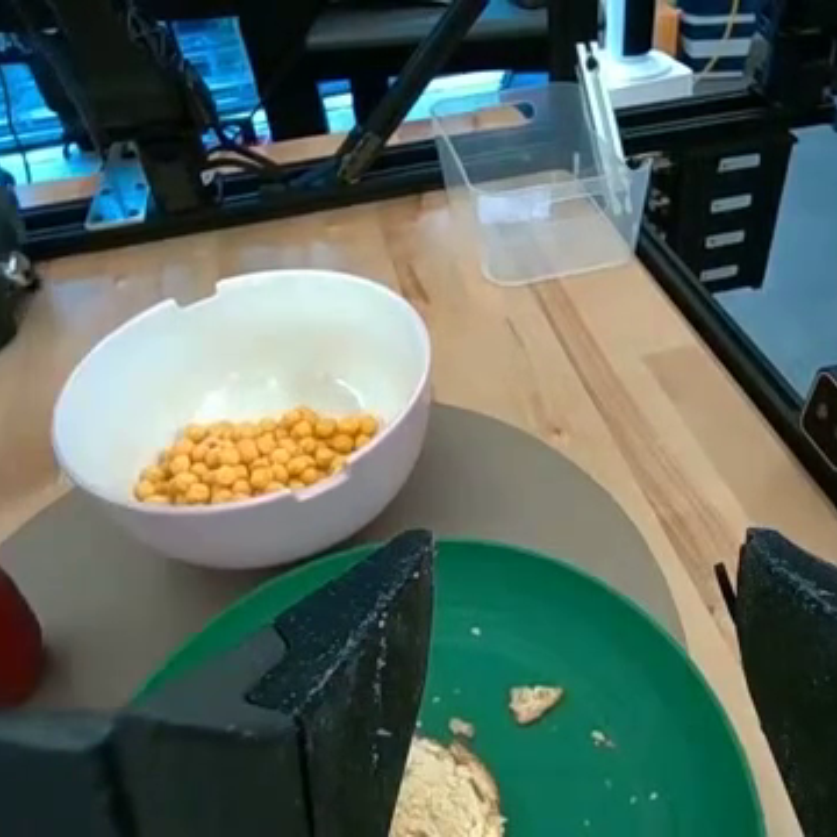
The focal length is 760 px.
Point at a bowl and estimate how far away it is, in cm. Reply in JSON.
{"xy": [301, 338], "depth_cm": 44.5}
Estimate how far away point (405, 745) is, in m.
0.090
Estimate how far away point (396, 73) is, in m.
0.907
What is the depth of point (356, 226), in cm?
66.5
